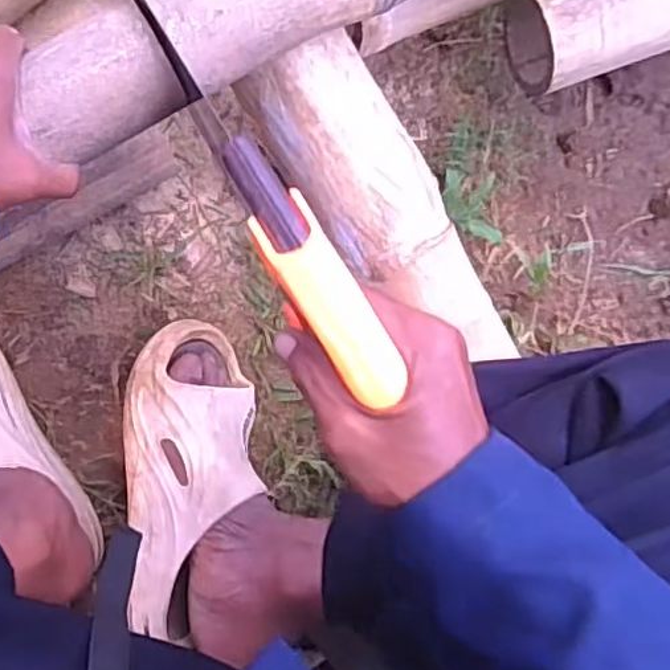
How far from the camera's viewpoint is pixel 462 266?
0.568 metres

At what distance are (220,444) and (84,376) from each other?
0.470ft

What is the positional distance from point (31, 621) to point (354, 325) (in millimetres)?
249

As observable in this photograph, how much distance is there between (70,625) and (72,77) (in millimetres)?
309

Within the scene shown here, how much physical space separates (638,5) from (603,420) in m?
0.263

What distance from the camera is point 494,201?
0.682 m

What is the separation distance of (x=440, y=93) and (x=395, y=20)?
13.9 centimetres

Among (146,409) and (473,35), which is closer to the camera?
(146,409)

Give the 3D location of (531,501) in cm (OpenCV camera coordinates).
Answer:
(7.8, 6.8, 35.1)

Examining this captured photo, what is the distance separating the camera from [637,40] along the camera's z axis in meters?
0.518

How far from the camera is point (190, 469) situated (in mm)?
554

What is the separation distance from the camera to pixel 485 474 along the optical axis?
1.152ft

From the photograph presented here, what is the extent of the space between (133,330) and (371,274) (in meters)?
0.216

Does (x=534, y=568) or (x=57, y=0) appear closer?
(x=534, y=568)

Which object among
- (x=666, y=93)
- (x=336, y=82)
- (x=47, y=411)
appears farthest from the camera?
(x=666, y=93)

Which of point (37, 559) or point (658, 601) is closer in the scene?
point (658, 601)

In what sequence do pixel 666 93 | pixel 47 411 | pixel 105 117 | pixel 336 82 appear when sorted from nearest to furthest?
1. pixel 105 117
2. pixel 336 82
3. pixel 47 411
4. pixel 666 93

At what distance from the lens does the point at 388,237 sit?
53.4 centimetres

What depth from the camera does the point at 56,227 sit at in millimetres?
524

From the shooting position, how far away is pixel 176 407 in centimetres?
55.1

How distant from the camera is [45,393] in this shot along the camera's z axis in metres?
0.613

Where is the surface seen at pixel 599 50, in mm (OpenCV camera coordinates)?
(165, -187, 510)

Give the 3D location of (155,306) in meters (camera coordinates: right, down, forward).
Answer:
(-0.157, -0.025, 0.621)
